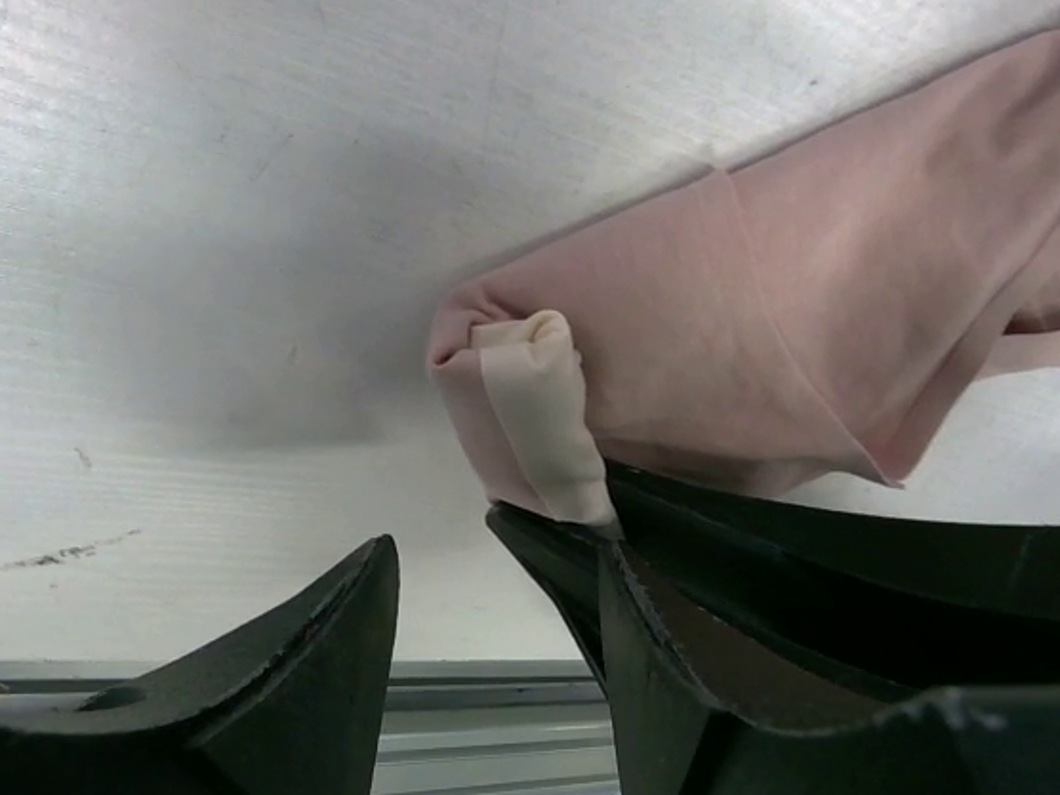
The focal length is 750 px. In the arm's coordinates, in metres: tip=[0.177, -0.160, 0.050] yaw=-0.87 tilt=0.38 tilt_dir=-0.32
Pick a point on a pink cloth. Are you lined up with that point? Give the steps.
Pink cloth: pixel (773, 325)
Going straight down, the gripper lands at: (468, 472)
Error right in the picture ≈ 0.078 m
Error up in the picture ≈ 0.021 m
Picture right, in the arm's axes = (cos(yaw), sin(yaw)) = (cos(-0.87), sin(-0.87)) = (0.645, -0.764)
Picture up, in the arm's axes = (-sin(yaw), cos(yaw)) = (0.764, 0.645)
Move = error right × picture right + error up × picture up = 0.078 × (0.645, -0.764) + 0.021 × (0.764, 0.645) = (0.066, -0.046) m
Target = tip + move = (0.177, -0.160) + (0.066, -0.046) = (0.243, -0.206) m
Length of the move = √(0.066² + (-0.046)²) = 0.080 m
Lined up (within 0.02 m)? 0.080 ≥ 0.02, so no
